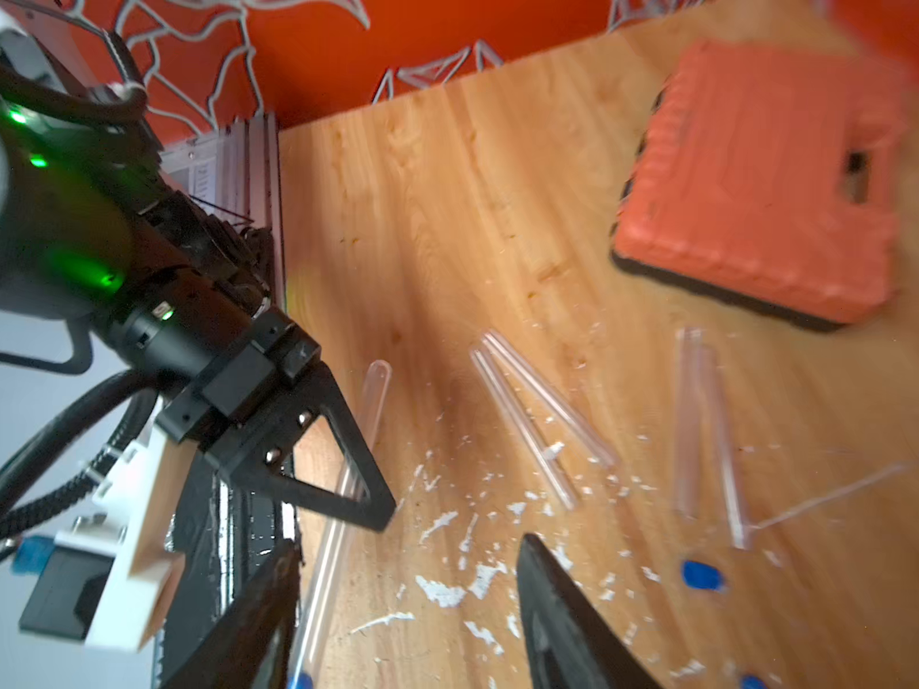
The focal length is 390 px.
If x runs from the photo's left edge rightward, is the blue stopper at column 699, row 574's x minus the test tube at column 504, row 396's x positive? Yes.
If y increases upward from the bottom of the image, is the y of the test tube at column 504, row 396 minus the y of the blue stopper at column 699, row 574 positive or negative? Positive.
Turning the camera which way, right or left, would succeed in moving the blue stopper at column 699, row 574 toward the centre of the frame? Right.
If y counts upward from the bottom of the image, does min(y of the test tube at column 504, row 396, y of the blue stopper at column 699, row 574) equal the y of the test tube at column 504, row 396? No.
Suppose a hand presses on the camera-view right side of the test tube at column 504, row 396 and shoves it sideways; will the test tube at column 504, row 396 go away from the gripper or toward the gripper? Toward the gripper.
